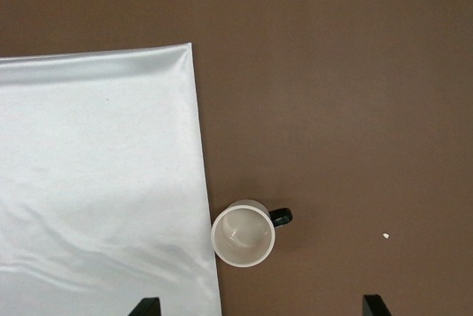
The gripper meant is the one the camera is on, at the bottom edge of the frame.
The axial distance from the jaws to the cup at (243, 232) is 0.416 m.
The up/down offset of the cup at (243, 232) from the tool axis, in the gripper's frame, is 0.084 m down.
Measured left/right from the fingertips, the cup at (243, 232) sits 0.058 m to the left.
